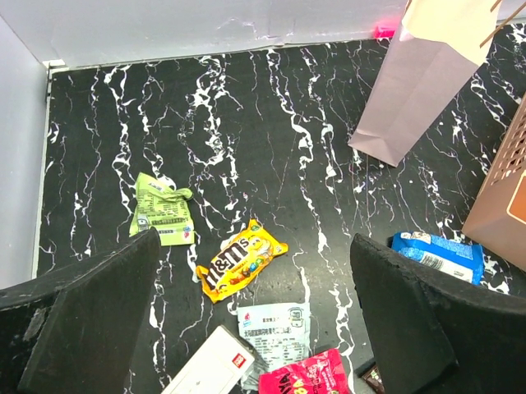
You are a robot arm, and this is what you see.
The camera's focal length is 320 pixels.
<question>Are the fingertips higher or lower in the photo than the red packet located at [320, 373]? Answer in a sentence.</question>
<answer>In the photo, the fingertips appear higher than the red packet located at [320, 373].</answer>
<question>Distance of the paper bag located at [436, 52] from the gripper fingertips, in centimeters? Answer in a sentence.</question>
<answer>Distance from the claw tips to the paper bag located at [436, 52] is estimated at 29.4 centimeters.</answer>
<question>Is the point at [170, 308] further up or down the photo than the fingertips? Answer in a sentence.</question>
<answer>In the photo, the point at [170, 308] appears further down.</answer>
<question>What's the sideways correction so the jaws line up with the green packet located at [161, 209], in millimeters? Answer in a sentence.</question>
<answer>The horizontal offset in the image from the tool tip to the green packet located at [161, 209] is 127 millimeters to the left.</answer>
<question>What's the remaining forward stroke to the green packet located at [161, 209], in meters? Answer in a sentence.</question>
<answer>Along where the gripper points, the separation between its tips and the green packet located at [161, 209] is 0.185 meters.</answer>
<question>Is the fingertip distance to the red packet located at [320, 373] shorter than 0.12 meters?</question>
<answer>no</answer>
